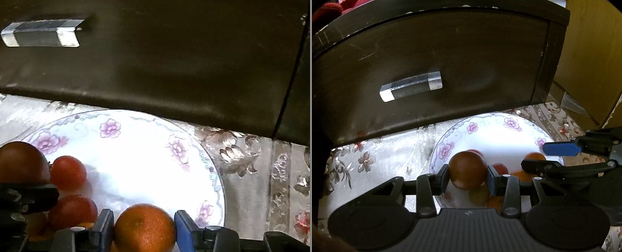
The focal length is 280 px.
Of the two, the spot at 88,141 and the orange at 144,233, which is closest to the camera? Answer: orange at 144,233
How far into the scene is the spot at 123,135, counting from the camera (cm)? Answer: 23.6
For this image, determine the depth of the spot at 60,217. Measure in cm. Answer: 17.2
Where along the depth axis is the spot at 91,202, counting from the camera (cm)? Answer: 18.2
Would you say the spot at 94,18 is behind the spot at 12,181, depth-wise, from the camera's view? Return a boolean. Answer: True
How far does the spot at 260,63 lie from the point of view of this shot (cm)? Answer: 20.8
